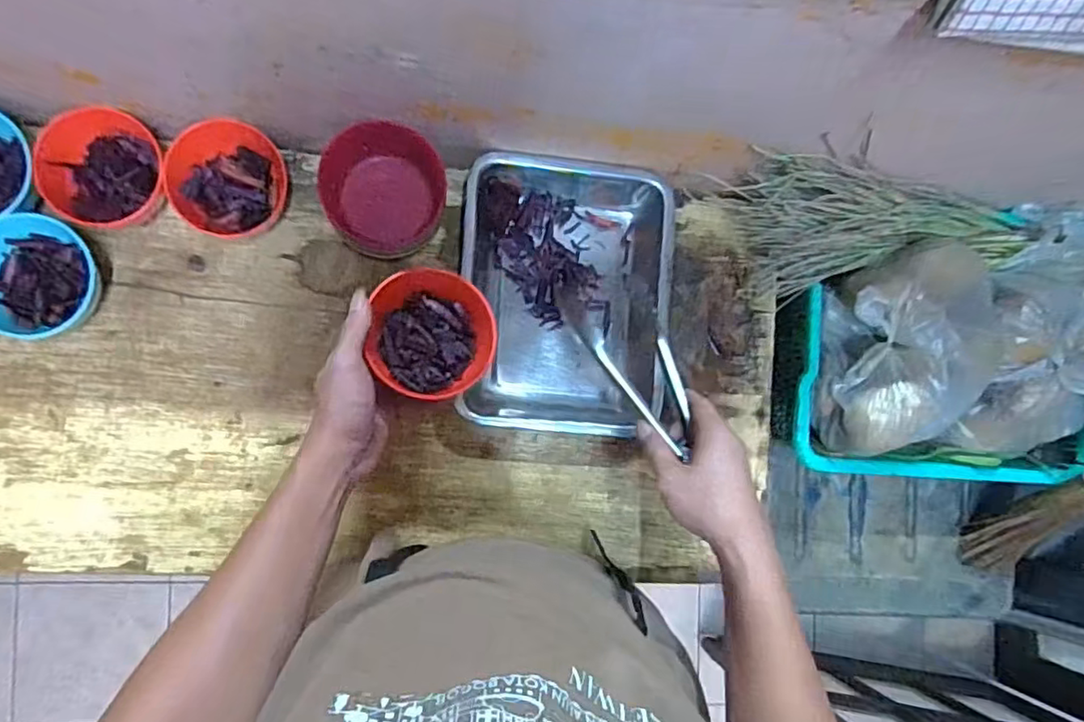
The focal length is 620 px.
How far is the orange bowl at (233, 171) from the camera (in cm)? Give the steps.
Edge pixels: (162, 178), (289, 178)
Actual size ≈ 12.6 cm
Size in pixels = 289 − 162 = 127 px
Distance = focal length × actual size / size in pixels = 620 × 12.6 / 127 = 61.5 cm
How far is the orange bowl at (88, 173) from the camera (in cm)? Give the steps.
Edge pixels: (33, 167), (161, 167)
Actual size ≈ 12.5 cm
Size in pixels = 161 − 33 = 128 px
Distance = focal length × actual size / size in pixels = 620 × 12.5 / 128 = 60.5 cm
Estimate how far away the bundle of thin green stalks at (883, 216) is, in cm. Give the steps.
Edge pixels: (759, 272), (1030, 221)
Actual size ≈ 29.2 cm
Size in pixels = √((1030 − 759)² + (272 − 221)²) = 276 px
Distance = focal length × actual size / size in pixels = 620 × 29.2 / 276 = 65.6 cm
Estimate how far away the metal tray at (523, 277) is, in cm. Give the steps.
Edge pixels: (566, 159), (566, 433)
Actual size ≈ 29.6 cm
Size in pixels = 433 − 159 = 274 px
Distance = focal length × actual size / size in pixels = 620 × 29.6 / 274 = 67.0 cm
